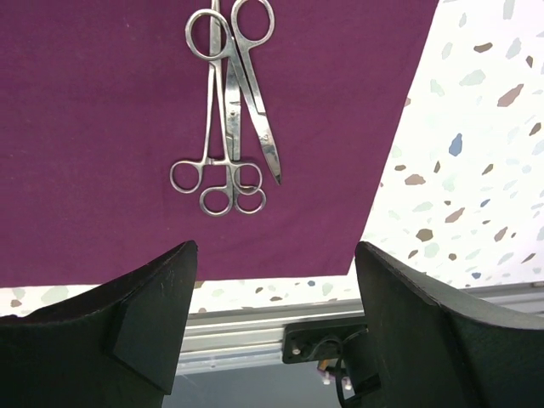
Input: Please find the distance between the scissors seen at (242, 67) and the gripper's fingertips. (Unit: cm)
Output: About 13.2 centimeters.
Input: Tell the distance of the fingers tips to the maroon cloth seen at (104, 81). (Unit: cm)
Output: About 15.9 centimeters.
